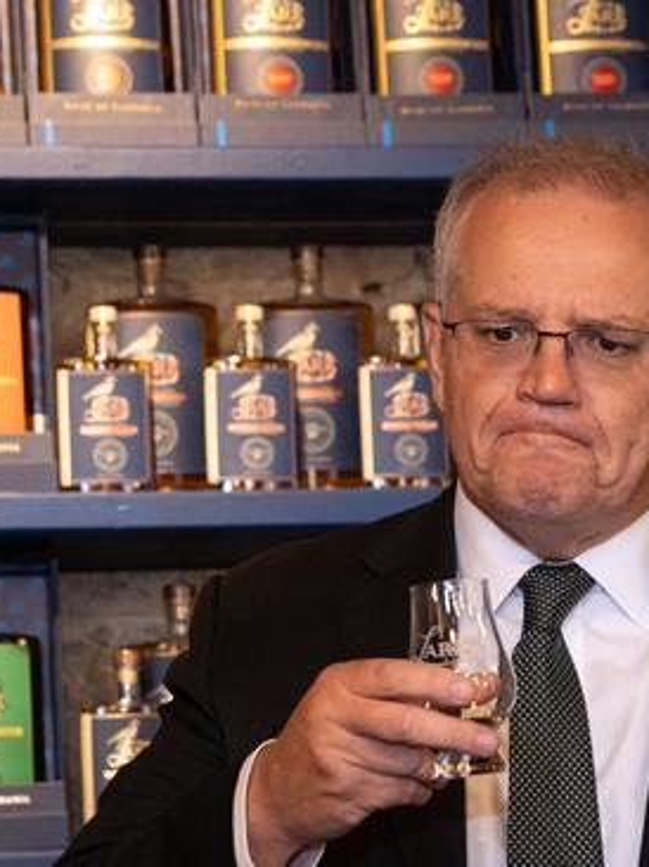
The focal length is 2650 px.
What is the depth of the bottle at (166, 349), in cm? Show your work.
Edges: (158, 245), (180, 488)
Actual size: about 26.4 cm
Apparent size = sqrt((180 - 158)^2 + (488 - 245)^2) = 244 px
Distance = focal length * actual size / apparent size = 2650 * 26.4 / 244 = 286.7 cm
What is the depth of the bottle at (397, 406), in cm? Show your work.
Edges: (393, 304), (406, 486)
Actual size: about 19.7 cm
Apparent size = sqrt((406 - 393)^2 + (486 - 304)^2) = 182 px
Distance = focal length * actual size / apparent size = 2650 * 19.7 / 182 = 286.8 cm
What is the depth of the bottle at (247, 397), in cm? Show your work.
Edges: (244, 304), (254, 491)
Actual size: about 19.9 cm
Apparent size = sqrt((254 - 244)^2 + (491 - 304)^2) = 187 px
Distance = focal length * actual size / apparent size = 2650 * 19.9 / 187 = 282.0 cm
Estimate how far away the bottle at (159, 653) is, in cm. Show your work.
Edges: (185, 581), (141, 702)
Actual size: about 14.2 cm
Apparent size = sqrt((185 - 141)^2 + (702 - 581)^2) = 129 px
Distance = focal length * actual size / apparent size = 2650 * 14.2 / 129 = 291.7 cm
